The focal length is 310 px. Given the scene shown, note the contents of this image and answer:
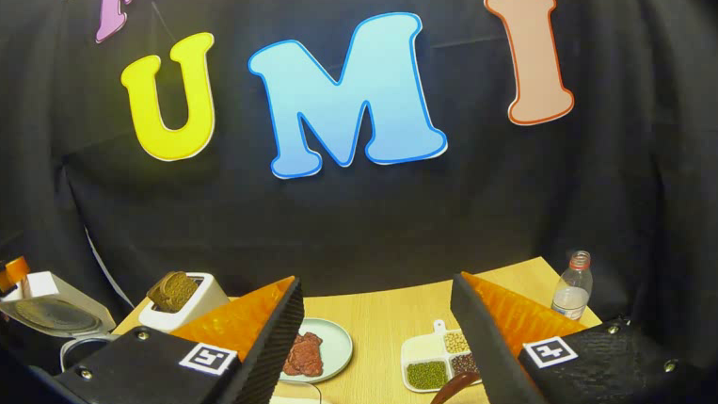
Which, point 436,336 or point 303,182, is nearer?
point 436,336

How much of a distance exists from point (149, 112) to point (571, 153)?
0.92m

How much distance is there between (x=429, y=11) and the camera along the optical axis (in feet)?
1.36

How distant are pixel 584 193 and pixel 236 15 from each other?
2.735 ft

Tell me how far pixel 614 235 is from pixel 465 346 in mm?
466

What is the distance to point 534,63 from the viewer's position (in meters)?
0.42

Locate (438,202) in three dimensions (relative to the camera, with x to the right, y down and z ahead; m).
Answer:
(0.144, 0.005, 0.539)

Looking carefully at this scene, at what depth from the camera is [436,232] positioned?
56.3 centimetres

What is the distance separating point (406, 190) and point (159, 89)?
0.60 metres

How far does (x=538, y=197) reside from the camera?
51.5 centimetres

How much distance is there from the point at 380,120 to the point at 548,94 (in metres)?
0.32

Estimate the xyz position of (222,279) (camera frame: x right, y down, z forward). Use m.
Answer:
(-0.346, 0.237, 0.697)

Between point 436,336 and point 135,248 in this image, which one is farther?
point 135,248

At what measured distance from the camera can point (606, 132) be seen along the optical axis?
445 mm

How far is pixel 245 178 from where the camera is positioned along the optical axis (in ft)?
1.89

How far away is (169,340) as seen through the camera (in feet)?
0.25

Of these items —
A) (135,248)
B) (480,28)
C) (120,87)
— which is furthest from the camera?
(135,248)

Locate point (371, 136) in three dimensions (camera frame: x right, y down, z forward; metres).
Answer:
(0.021, -0.128, 0.506)

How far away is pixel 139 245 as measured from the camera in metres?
0.71

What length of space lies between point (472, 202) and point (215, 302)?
1.822 feet

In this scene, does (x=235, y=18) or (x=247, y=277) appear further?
(x=247, y=277)

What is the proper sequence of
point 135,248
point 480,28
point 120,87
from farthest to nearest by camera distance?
point 135,248 → point 120,87 → point 480,28

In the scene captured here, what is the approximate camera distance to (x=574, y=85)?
42.3 cm
